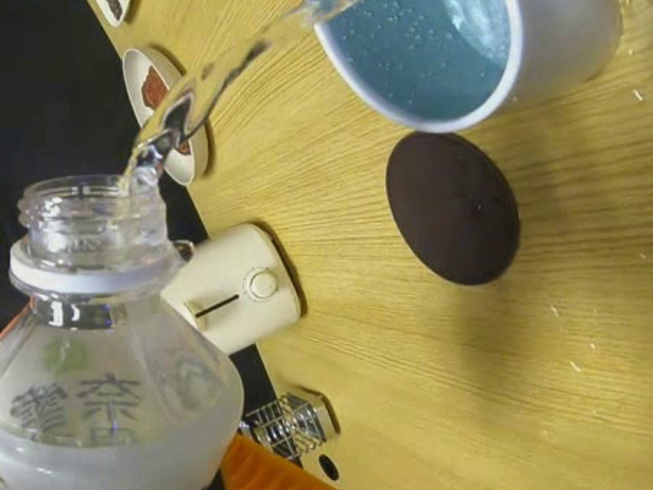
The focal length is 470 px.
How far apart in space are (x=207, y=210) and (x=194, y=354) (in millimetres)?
483

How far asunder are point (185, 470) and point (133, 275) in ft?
0.151

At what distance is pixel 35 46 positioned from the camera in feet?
2.022

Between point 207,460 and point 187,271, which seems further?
point 187,271

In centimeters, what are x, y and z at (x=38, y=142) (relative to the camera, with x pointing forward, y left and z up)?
(61.7, 43.4, 18.8)

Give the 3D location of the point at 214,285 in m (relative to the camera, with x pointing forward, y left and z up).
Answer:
(0.401, 0.096, -0.040)

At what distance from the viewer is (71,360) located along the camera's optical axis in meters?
0.075

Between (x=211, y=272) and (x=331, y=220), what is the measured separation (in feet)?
0.397

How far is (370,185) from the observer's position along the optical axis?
31.3 cm

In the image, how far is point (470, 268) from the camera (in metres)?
0.271

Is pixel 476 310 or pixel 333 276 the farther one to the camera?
pixel 333 276

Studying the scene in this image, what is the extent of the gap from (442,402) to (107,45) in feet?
2.477

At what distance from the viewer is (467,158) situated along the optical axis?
240 millimetres

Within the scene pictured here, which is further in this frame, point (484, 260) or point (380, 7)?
point (484, 260)

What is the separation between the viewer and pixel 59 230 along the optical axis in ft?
0.234

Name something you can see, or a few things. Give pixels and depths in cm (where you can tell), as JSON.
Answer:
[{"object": "wooden table", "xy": [613, 340]}, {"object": "clear plastic bottle", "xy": [100, 412]}, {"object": "dark round coaster", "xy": [452, 207], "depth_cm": 26.3}, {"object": "thin clear stream", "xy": [205, 91]}, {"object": "white mug", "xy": [477, 0]}]

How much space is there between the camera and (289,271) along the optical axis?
453 mm

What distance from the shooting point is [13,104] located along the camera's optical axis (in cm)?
59.9
